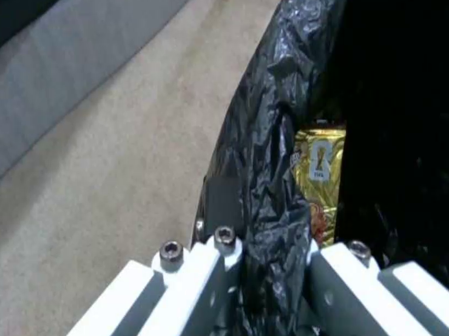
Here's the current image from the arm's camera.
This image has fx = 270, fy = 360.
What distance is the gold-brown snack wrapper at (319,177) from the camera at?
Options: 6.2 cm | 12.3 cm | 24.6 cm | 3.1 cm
24.6 cm
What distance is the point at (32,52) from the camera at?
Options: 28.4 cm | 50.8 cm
50.8 cm
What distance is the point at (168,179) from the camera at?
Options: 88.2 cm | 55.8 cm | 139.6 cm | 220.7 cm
55.8 cm
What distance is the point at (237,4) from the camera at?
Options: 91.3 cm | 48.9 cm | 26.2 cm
91.3 cm
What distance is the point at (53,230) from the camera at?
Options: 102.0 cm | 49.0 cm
49.0 cm
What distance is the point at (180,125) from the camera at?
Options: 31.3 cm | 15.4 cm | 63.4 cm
63.4 cm
